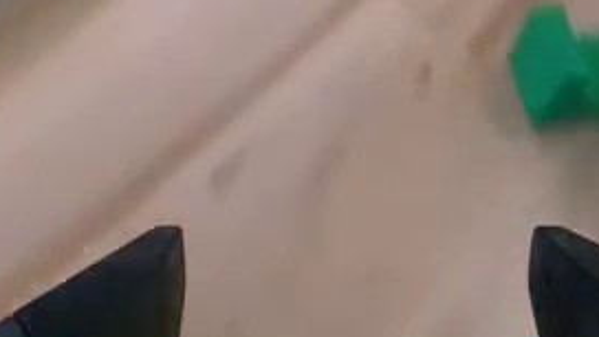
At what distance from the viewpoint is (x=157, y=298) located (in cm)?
9.1

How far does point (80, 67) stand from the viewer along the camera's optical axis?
9.27 inches

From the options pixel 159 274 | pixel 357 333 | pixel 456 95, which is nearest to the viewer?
pixel 159 274

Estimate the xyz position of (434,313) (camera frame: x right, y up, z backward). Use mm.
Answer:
(39, -42, -207)

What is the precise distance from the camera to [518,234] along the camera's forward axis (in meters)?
0.216

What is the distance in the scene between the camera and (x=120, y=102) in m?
0.231

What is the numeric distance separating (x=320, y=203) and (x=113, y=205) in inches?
2.47

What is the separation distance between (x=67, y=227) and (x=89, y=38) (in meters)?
0.066

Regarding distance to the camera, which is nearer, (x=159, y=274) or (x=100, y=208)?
(x=159, y=274)

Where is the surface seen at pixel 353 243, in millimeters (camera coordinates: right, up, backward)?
(16, -22, -214)

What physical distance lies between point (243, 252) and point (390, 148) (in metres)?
0.057

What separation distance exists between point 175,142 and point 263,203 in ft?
0.114

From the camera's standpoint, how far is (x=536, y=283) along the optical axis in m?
0.105

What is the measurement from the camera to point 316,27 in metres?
0.242

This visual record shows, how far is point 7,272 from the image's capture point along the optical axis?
210mm

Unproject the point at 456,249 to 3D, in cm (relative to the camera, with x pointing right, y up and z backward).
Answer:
(4.7, -2.4, -21.4)

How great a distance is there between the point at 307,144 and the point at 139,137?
0.174 feet

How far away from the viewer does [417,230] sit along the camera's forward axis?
0.709 ft

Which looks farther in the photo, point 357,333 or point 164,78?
point 164,78

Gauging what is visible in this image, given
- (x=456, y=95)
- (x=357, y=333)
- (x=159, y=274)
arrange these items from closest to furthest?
(x=159, y=274), (x=357, y=333), (x=456, y=95)

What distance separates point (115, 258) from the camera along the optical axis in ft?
0.306
